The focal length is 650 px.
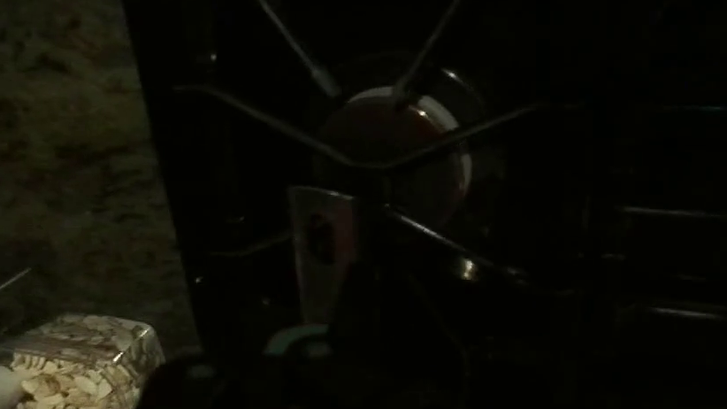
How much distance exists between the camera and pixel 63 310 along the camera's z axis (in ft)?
1.829

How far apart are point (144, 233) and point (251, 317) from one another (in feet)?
0.332

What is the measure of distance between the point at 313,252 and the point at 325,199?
25 millimetres

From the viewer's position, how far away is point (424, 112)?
1.125ft

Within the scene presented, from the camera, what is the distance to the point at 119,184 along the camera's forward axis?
477 mm

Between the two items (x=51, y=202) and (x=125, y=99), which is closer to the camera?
(x=125, y=99)

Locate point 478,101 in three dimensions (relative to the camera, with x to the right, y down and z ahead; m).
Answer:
(0.062, -0.055, 0.345)

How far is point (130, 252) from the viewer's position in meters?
0.503

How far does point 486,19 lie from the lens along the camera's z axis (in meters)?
0.327

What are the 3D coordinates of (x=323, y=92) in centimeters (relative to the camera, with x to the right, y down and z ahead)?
(-2.2, -6.3, 37.2)

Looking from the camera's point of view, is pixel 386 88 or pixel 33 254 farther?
pixel 33 254

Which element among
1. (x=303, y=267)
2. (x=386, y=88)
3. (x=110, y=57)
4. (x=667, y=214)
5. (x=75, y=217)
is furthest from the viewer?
(x=75, y=217)

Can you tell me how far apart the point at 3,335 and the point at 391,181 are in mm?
428

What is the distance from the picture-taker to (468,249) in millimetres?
340

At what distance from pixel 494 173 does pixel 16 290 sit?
0.422 m

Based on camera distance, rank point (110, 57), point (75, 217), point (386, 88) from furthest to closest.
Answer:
point (75, 217), point (110, 57), point (386, 88)

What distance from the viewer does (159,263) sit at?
1.630 ft

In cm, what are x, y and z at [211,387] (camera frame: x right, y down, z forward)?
(-2.4, 2.9, 10.5)

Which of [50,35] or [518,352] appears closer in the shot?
[518,352]

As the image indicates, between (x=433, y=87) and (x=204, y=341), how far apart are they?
27.4cm

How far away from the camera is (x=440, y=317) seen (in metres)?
0.380

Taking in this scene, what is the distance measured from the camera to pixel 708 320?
0.334m

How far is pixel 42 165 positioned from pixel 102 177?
0.165 ft
